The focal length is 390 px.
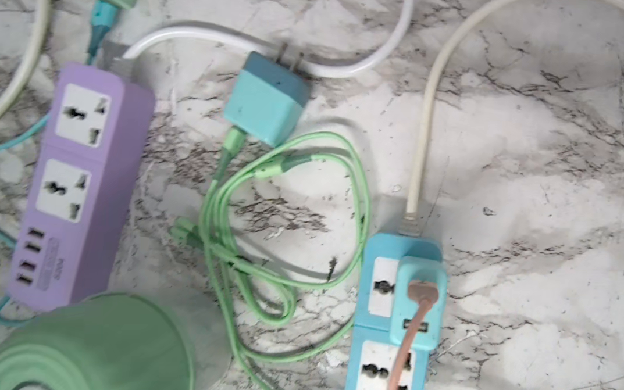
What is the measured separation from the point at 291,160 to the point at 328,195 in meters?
0.033

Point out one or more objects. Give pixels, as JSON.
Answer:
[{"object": "teal adapter", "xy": [421, 336]}]

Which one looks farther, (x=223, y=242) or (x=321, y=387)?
(x=223, y=242)

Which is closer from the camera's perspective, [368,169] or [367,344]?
[367,344]

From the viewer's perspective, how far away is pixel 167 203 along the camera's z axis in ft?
1.042

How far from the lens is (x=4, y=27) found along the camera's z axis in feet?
1.209

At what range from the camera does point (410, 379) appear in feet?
0.737

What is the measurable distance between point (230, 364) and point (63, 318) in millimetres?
112

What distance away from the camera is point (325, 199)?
11.10 inches

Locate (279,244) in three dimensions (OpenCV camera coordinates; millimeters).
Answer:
(-21, 34, 290)

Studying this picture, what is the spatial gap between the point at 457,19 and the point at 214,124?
0.610ft

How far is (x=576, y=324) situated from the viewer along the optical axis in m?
0.223

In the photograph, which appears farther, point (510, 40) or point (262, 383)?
point (262, 383)

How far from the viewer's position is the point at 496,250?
0.797ft

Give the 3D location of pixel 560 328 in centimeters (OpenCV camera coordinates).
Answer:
(16.4, 8.2, 22.6)

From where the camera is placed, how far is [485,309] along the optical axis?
0.793 ft

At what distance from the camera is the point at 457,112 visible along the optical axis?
259 millimetres

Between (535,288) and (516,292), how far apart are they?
0.042ft
